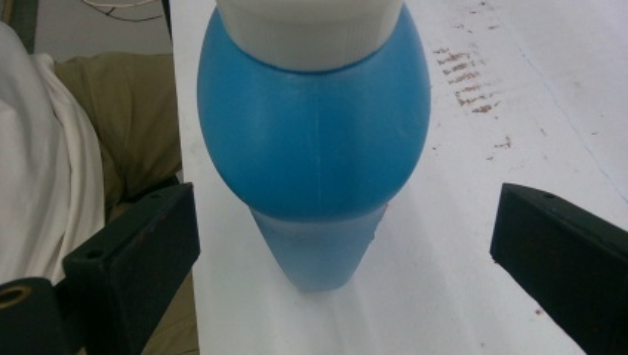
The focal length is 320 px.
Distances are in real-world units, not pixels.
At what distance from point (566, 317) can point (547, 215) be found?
0.076 ft

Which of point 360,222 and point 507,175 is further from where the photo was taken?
point 507,175

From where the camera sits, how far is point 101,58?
400 millimetres

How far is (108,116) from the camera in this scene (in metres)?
0.375

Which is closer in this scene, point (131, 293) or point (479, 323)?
point (131, 293)

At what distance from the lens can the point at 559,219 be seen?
0.238 feet

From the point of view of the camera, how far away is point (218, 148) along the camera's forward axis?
66 millimetres

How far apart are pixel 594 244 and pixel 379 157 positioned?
0.047m

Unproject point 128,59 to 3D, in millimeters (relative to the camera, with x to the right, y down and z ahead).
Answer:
(-237, -150, 408)

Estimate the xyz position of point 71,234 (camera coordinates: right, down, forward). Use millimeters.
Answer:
(-213, 51, 282)

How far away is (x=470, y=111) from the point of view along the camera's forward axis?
0.850 ft

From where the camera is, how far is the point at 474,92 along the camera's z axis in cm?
26.6

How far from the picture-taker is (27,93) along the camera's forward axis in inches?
11.54

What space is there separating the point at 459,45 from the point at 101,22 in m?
1.327

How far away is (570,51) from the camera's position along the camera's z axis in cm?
28.3

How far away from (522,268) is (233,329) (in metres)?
0.169

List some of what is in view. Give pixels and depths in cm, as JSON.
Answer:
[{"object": "bottle", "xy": [316, 156], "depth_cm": 5.9}]

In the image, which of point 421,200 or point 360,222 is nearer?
point 360,222
